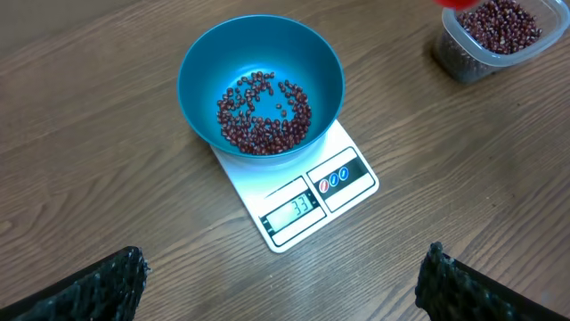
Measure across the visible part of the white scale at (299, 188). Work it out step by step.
Real span ≈ 15.0 cm
Edge pixels: (243, 202), (350, 139)
Span in the image = √((350 - 243)² + (202 - 139)²) = 124 px
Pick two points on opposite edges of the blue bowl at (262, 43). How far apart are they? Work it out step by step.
Real span ≈ 16.6 cm
Edge pixels: (177, 86), (344, 86)
Span in the image = 344 - 177 = 167 px
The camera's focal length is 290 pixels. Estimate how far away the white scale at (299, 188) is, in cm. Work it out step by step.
Distance from the camera = focal length · real span / span in the image = 290 · 15.0 / 124 = 35.1 cm
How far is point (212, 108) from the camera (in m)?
0.34
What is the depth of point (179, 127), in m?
0.38
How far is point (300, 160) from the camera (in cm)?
34.6
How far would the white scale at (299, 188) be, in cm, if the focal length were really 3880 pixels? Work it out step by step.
Distance from the camera = focal length · real span / span in the image = 3880 · 15.0 / 124 = 469.4 cm
